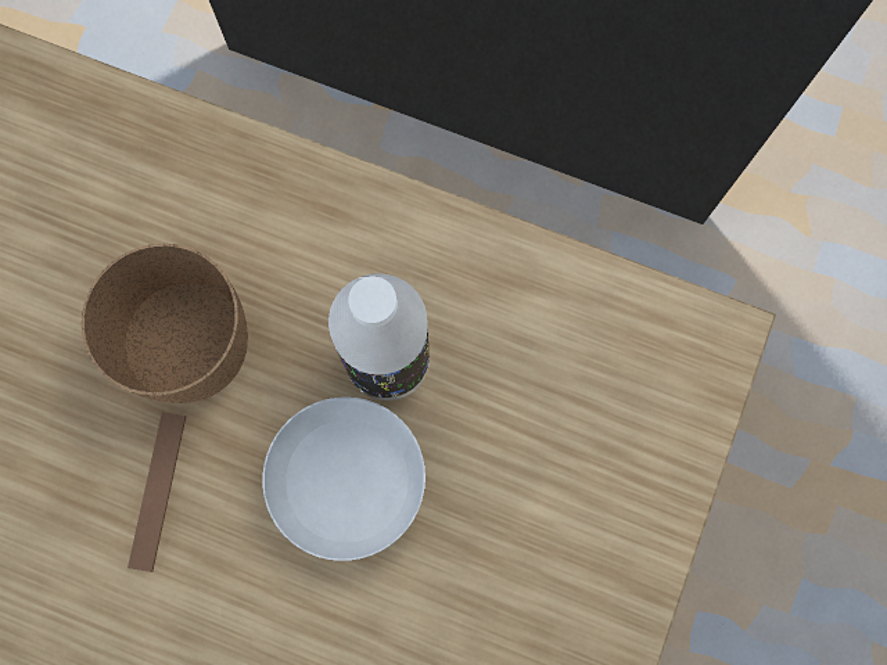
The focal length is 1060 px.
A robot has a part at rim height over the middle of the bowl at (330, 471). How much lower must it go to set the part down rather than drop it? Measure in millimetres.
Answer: 27
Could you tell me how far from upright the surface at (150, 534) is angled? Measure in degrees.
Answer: 89
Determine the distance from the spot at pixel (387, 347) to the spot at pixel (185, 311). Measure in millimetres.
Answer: 235
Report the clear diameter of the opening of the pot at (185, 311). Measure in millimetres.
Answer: 110
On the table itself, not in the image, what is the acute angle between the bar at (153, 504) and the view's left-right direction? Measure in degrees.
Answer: 81
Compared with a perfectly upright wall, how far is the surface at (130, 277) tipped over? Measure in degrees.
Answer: 4
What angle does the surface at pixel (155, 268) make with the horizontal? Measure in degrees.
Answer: 85
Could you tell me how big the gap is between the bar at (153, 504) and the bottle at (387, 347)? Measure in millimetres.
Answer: 132
